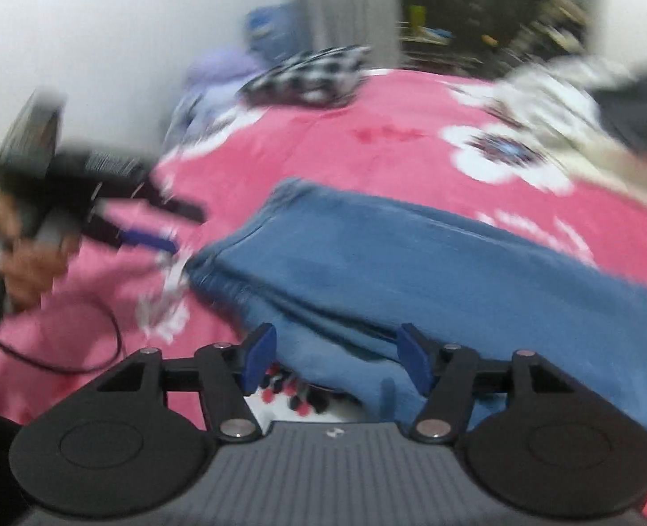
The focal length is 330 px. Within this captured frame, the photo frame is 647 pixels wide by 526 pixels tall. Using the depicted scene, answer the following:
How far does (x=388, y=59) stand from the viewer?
1.512 metres

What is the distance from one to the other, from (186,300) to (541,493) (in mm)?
298

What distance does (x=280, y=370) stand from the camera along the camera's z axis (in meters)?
0.223

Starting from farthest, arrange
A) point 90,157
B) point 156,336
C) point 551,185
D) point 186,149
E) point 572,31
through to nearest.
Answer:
point 572,31 → point 186,149 → point 551,185 → point 156,336 → point 90,157

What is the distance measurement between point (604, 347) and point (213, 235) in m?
0.382

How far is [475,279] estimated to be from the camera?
0.758 ft

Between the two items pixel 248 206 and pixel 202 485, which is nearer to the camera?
pixel 202 485

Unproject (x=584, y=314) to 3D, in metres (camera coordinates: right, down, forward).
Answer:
(0.194, 0.040, 0.192)

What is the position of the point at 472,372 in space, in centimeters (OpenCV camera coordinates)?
(3.9, 2.9, 7.8)

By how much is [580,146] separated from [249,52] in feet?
5.489

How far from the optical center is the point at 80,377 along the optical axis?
0.230 meters

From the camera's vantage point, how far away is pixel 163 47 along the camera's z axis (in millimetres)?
1083

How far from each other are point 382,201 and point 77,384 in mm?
327

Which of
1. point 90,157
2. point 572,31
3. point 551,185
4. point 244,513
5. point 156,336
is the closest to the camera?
point 244,513

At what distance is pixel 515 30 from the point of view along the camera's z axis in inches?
83.93

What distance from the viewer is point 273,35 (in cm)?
142.7

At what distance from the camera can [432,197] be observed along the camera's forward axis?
0.360m

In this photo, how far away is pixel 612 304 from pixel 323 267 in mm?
235

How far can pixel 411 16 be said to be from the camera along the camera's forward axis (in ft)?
5.547

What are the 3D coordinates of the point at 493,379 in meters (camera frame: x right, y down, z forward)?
(0.048, 0.034, 0.082)

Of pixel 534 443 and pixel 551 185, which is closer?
pixel 534 443

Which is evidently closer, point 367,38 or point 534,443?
point 534,443

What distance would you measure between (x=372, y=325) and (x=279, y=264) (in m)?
0.090
